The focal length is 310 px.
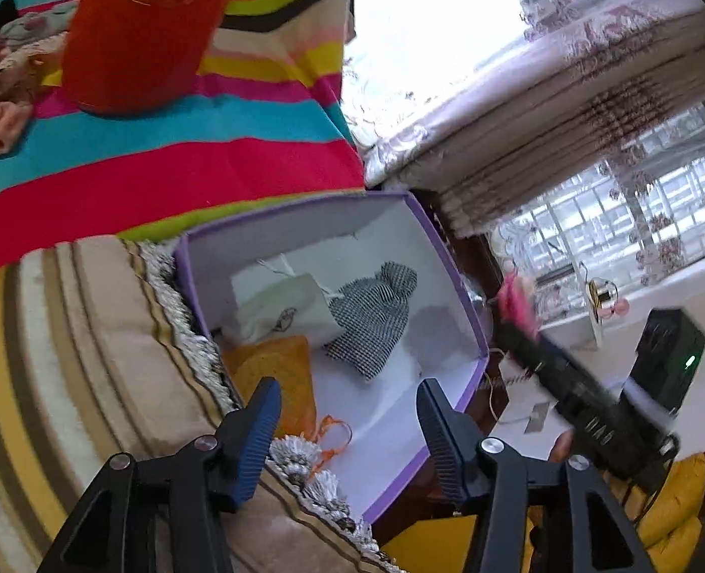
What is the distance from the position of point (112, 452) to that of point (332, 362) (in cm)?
28.7

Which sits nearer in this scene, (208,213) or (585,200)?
(208,213)

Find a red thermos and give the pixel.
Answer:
(136, 30)

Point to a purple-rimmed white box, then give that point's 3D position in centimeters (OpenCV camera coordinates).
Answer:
[459,282], at (13.9, -0.6, 39.0)

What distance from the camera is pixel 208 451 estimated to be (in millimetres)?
68

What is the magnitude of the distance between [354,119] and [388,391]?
110.6 centimetres

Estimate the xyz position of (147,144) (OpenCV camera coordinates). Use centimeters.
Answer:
(-15.7, -11.2, 18.2)

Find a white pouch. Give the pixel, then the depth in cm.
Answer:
(287, 312), 31.5 cm

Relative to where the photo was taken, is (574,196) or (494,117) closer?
(494,117)

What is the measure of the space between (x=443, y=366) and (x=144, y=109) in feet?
1.507

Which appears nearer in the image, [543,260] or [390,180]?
[390,180]

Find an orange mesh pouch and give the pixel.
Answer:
(272, 372)

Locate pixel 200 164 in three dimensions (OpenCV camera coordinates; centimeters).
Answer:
(-11.9, -9.8, 21.0)

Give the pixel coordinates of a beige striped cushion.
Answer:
[51,382]

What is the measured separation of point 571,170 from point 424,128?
821 mm

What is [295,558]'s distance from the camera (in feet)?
0.281

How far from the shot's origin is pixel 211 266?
25.1 centimetres

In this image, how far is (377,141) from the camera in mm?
1255

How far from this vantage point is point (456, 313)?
40.1 centimetres

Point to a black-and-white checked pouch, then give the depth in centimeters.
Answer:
[378, 317], 37.4 centimeters

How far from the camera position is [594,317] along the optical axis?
1.069 metres

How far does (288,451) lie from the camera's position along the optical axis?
150 mm

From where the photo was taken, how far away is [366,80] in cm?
91.5
